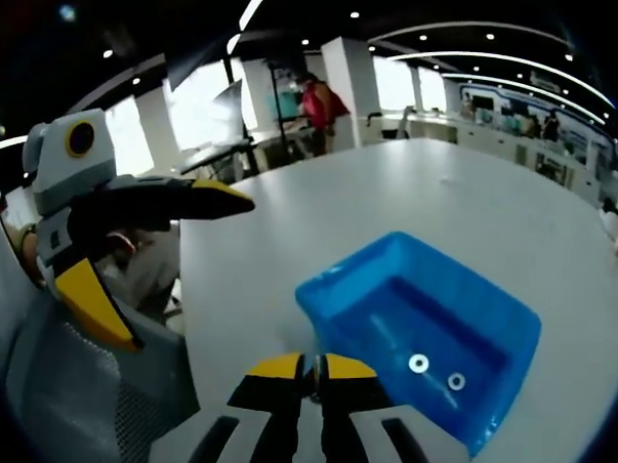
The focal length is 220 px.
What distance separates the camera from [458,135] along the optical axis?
187.1cm

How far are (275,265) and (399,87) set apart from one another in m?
5.52

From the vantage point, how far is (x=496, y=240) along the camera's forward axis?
233mm

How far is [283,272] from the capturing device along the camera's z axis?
10.21 inches

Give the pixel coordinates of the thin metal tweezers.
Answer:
(315,372)

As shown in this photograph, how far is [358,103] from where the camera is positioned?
3.21 m

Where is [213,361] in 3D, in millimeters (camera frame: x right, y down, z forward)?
(-91, 120, 164)

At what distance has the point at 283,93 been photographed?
160.9 cm

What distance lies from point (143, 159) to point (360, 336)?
445.6 cm

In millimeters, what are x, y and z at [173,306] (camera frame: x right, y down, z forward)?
(-800, 427, 1044)

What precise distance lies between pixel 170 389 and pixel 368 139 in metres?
3.54

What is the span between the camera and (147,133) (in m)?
2.85

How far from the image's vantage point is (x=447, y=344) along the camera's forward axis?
13.7cm

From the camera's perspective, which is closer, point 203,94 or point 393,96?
point 203,94

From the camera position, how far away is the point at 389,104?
406.4 cm

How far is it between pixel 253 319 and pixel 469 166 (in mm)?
717

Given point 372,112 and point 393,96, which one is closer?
point 372,112

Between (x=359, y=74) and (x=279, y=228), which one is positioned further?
(x=359, y=74)
